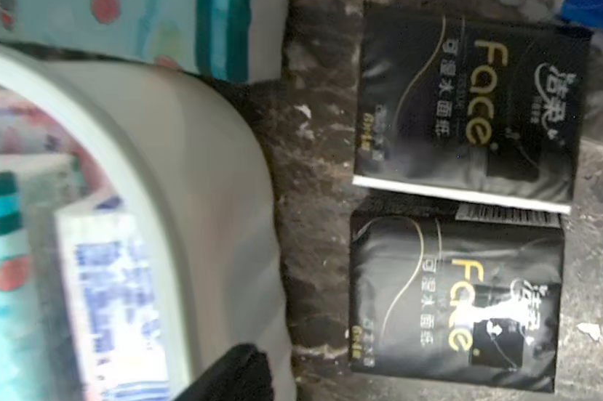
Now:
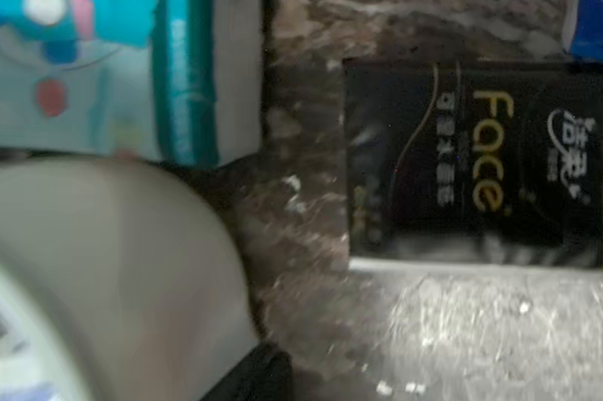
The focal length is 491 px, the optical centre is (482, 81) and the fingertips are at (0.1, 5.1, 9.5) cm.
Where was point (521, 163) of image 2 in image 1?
[509, 106]
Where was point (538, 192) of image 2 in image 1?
[521, 132]
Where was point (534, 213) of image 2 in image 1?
[516, 150]
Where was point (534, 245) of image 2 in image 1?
[514, 178]
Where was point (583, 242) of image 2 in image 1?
[556, 179]
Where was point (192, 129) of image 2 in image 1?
[227, 48]
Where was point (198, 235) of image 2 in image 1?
[237, 141]
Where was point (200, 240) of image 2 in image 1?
[238, 145]
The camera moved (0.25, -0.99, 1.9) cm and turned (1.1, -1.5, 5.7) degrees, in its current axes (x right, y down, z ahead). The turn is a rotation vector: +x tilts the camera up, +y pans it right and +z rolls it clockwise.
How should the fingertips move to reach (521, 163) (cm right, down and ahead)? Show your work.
In image 1: (509, 106)
Lens distortion: small
Without the rotation = (509, 106) rotated by (-1.1, 1.5, -5.7) degrees = (525, 112)
Parallax in y = 112 - 163 = -51 px
Pixels from centre = 112 - 81 = 31 px
Depth = (focal length * move down - pixels from centre * move ahead) / parallax = (491 * (-0.99) - 31 * 1.9) / (-51) = (-486.09 - 58.9) / (-51) = -544.99 / (-51) = 10.7 cm
Right of the camera = (x - centre x) * depth / focal length = (521 - 482) * 10.7 / 491 = 0.8 cm
Down from the camera = (y - centre y) * depth / focal length = (163 - 81) * 10.7 / 491 = 1.8 cm
Offset = (right, down, depth) - fingertips = (0.8, 1.8, 10.7) - (0.1, 5.1, 9.5) = (0.7, -3.3, 1.2) cm
Between the fingers? no
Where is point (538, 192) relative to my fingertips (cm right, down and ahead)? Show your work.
In image 1: (521, 132)
Lens distortion: small
Without the rotation = (521, 132) rotated by (-1.1, 1.5, -5.7) degrees = (539, 137)
Parallax in y = 137 - 192 = -55 px
Pixels from centre = 137 - 81 = 56 px
Depth = (focal length * move down - pixels from centre * move ahead) / parallax = (491 * (-0.99) - 56 * 1.9) / (-55) = (-486.09 - 106.4) / (-55) = -592.49 / (-55) = 10.8 cm
Right of the camera = (x - centre x) * depth / focal length = (538 - 482) * 10.8 / 491 = 1.2 cm
Down from the camera = (y - centre y) * depth / focal length = (192 - 81) * 10.8 / 491 = 2.4 cm
Offset = (right, down, depth) - fingertips = (1.2, 2.4, 10.8) - (0.1, 5.1, 9.5) = (1.1, -2.7, 1.3) cm
Between the fingers? no
